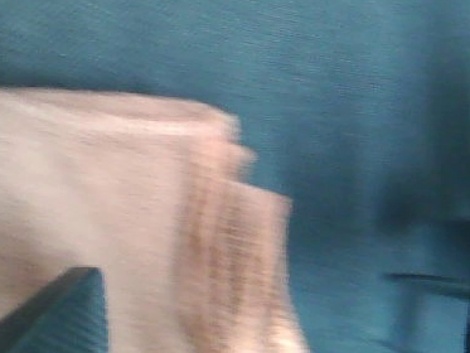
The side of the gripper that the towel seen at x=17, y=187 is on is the left.
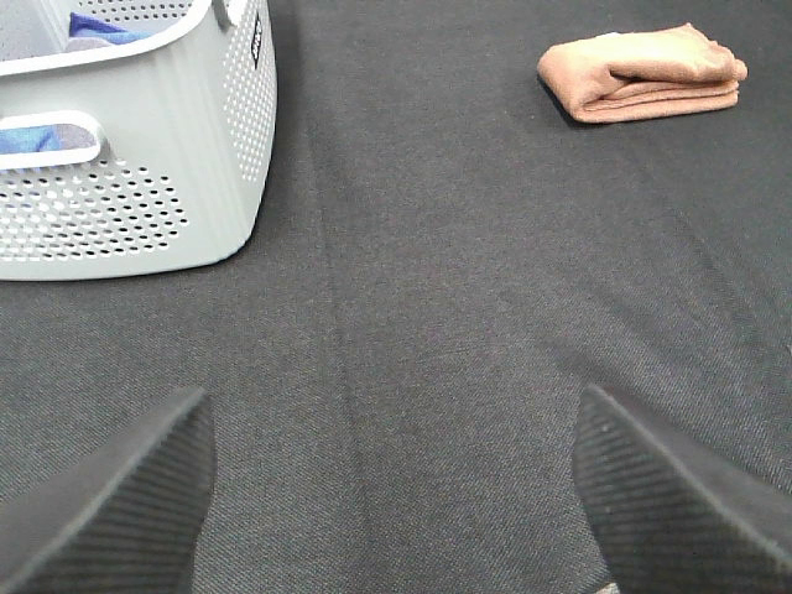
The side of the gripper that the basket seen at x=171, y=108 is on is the left.
